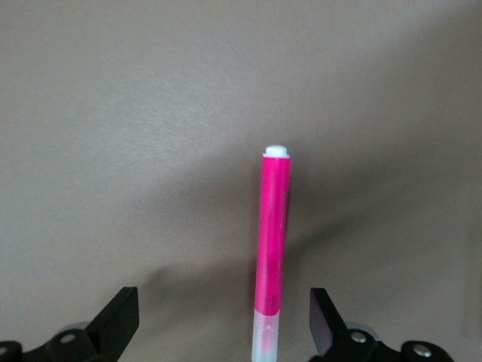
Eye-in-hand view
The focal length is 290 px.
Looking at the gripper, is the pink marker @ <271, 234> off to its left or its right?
It's right for the pink marker @ <271, 234>.

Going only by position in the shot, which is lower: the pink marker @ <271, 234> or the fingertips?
The fingertips are lower in the shot.

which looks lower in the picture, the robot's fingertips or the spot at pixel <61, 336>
The spot at pixel <61, 336> is lower in the picture.

